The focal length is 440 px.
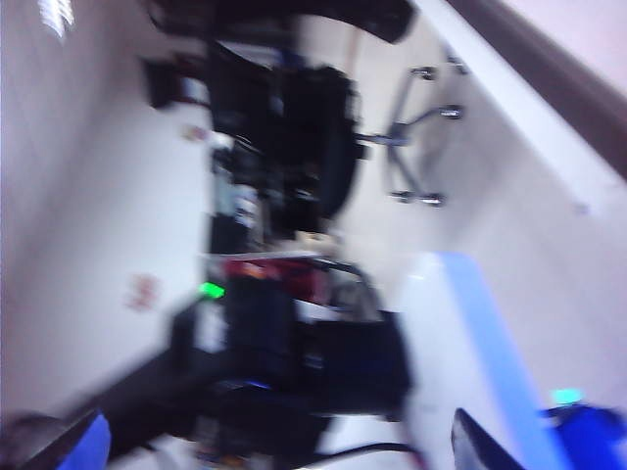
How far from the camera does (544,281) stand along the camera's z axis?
1.220 metres

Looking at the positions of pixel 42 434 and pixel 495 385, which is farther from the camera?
pixel 42 434

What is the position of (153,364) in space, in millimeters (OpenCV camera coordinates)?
(-106, 84, 285)

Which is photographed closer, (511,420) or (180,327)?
(511,420)

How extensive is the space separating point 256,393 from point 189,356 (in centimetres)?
5.4

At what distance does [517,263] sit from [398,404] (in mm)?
1193

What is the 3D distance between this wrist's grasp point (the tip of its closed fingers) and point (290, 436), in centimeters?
17.9

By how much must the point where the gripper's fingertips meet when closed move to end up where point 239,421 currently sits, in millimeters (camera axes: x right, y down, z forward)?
(-33, 63, 142)

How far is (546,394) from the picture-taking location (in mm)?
1216

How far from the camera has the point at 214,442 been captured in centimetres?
27.2

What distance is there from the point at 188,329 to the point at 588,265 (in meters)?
1.073

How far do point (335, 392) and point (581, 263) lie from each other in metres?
1.042

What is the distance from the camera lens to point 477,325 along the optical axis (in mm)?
238

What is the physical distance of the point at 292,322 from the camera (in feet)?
0.846

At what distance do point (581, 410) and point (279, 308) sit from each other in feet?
0.645

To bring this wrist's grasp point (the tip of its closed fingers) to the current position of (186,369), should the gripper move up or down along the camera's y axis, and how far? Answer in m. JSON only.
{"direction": "down", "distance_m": 0.040}

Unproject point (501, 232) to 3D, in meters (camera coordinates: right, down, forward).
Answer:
(0.574, -0.004, 1.411)

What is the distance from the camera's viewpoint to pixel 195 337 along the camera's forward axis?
0.876ft

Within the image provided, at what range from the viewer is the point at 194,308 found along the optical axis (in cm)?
28.6

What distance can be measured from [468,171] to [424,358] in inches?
56.20

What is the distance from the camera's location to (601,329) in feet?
3.395

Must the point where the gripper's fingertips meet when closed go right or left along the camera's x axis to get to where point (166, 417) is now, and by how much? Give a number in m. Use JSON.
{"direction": "left", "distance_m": 0.080}

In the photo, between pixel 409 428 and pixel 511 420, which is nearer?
pixel 511 420

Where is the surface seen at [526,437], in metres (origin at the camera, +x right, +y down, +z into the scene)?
(0.092, 0.091, 0.200)

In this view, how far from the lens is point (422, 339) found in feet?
0.903
